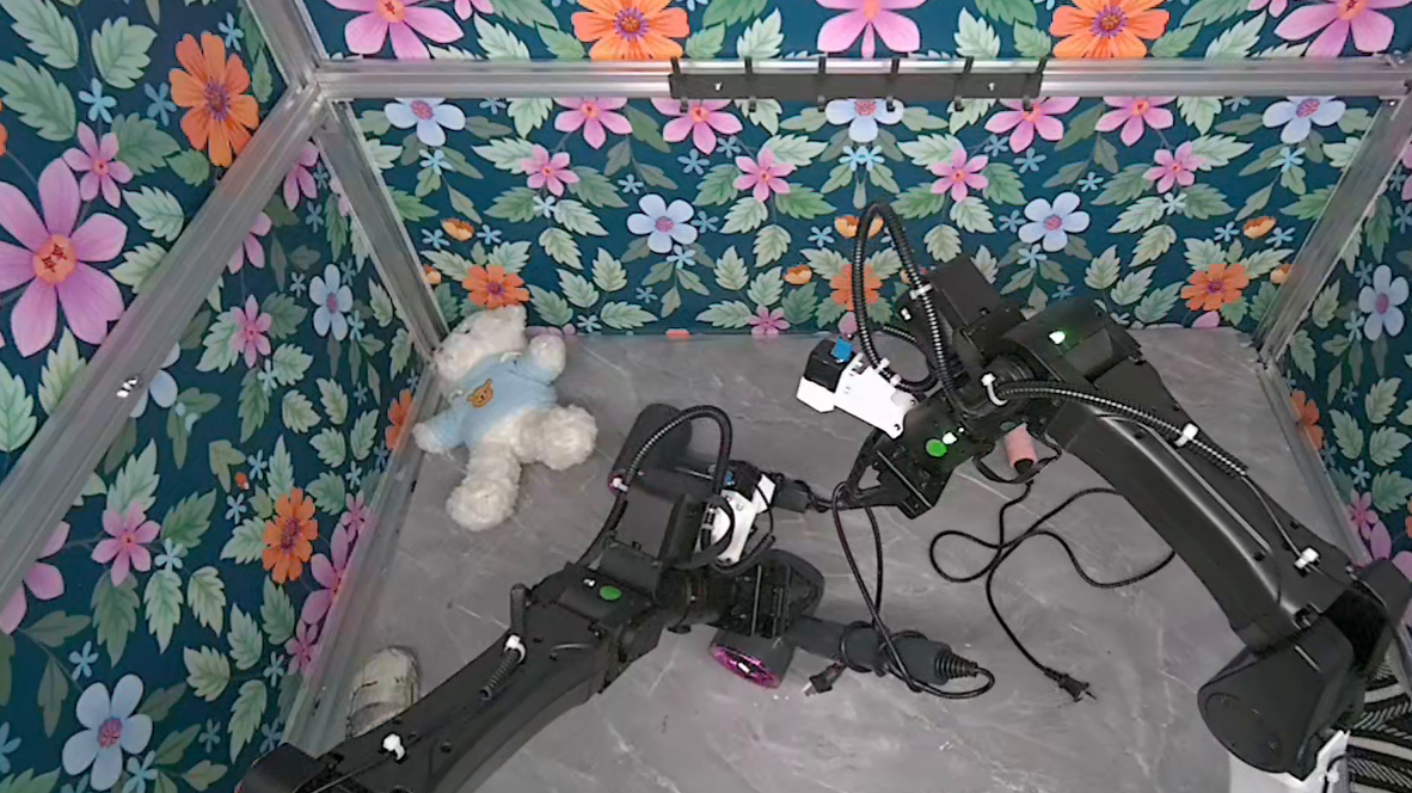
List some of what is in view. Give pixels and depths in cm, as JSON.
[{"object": "white teddy bear blue shirt", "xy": [504, 407], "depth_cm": 105.2}]
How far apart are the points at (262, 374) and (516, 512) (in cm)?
29.7
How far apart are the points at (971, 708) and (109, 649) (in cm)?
77.1
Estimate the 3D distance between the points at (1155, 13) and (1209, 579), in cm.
66.5
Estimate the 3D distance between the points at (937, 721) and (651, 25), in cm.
77.9
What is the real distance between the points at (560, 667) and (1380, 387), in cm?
99.2
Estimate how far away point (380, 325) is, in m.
1.147
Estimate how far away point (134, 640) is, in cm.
73.7
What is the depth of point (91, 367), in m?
0.676
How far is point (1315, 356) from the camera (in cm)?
117.6
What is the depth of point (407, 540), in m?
1.034
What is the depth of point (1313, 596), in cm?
48.1
